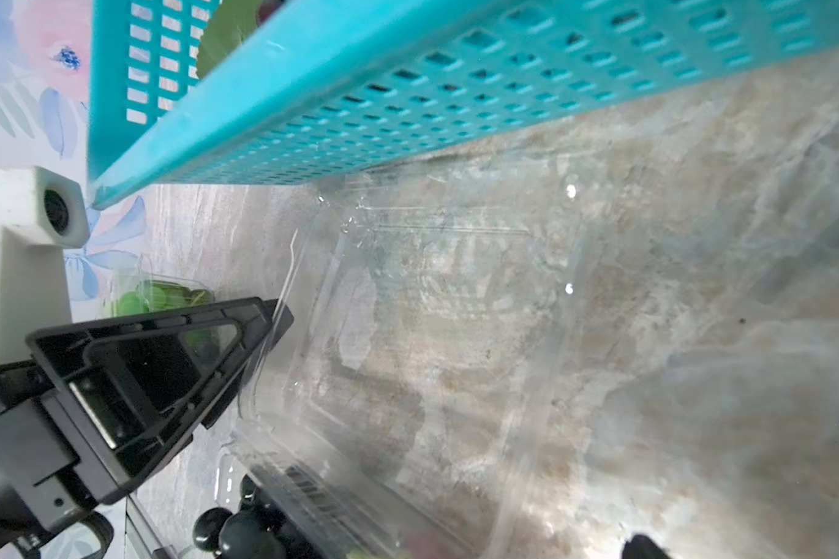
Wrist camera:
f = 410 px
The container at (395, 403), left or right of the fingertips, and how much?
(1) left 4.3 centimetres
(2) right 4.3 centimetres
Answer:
1
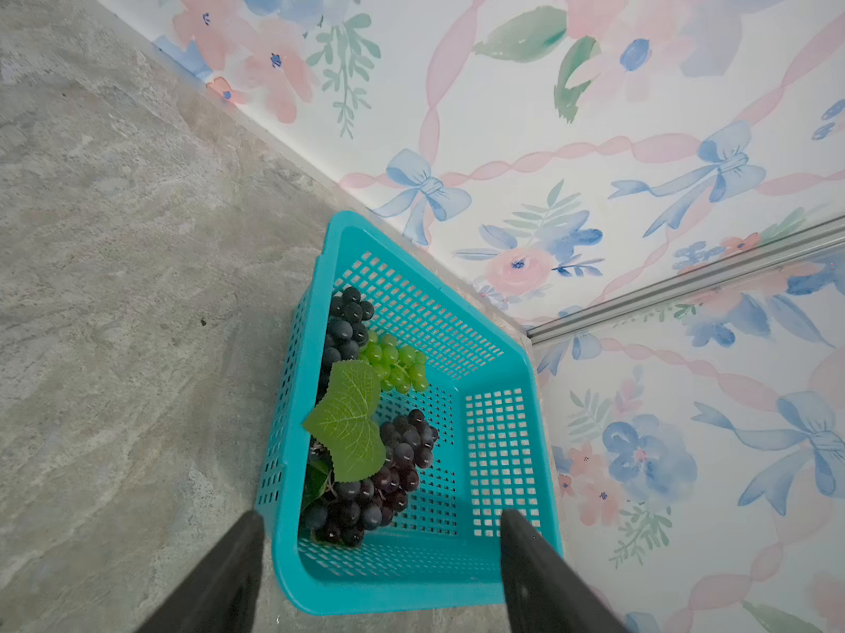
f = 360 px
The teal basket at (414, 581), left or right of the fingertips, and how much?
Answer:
right 2.0 centimetres
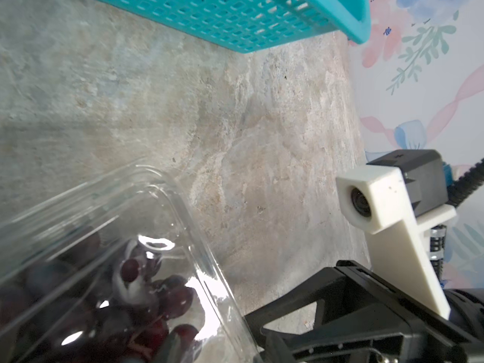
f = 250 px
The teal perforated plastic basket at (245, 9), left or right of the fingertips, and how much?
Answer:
right 1.4 centimetres
